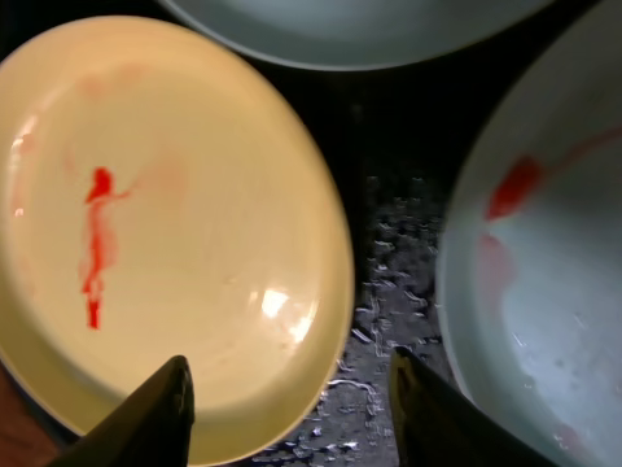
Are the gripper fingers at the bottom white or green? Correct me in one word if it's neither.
Black

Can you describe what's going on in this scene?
Several dishes sit on a dark, wet-looking surface, seen from above. Some of them are smeared with something red, and two dark gripper fingers reach in from the bottom of the view.

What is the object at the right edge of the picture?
It is a pale dish with red smears on it.

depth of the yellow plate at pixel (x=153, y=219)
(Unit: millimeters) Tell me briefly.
Looks like 171 millimeters.

